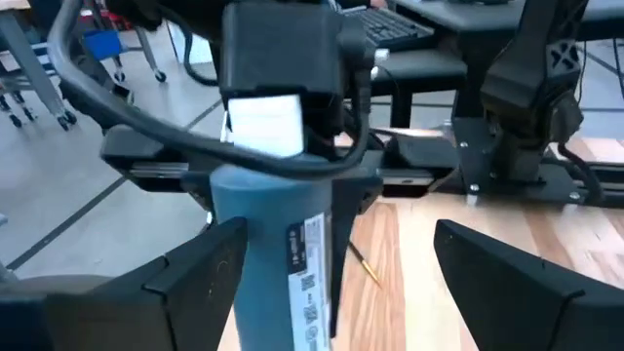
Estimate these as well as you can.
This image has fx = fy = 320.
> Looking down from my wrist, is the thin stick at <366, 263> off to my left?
No.
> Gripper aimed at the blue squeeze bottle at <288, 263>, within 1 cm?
No.
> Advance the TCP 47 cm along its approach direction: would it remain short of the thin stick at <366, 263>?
No.
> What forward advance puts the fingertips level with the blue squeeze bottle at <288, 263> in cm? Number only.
0.8
